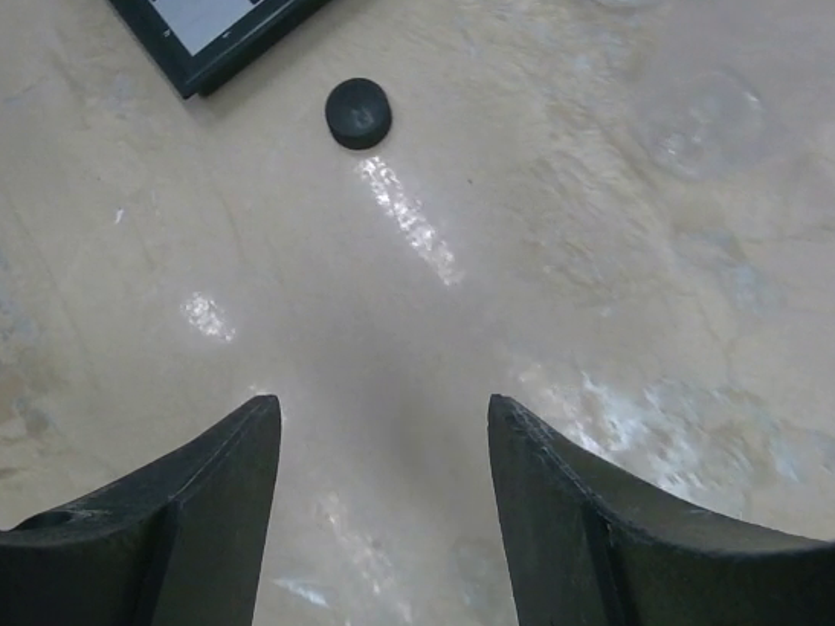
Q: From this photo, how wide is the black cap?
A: approx. 1.1 in
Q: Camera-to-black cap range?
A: approx. 10.6 in
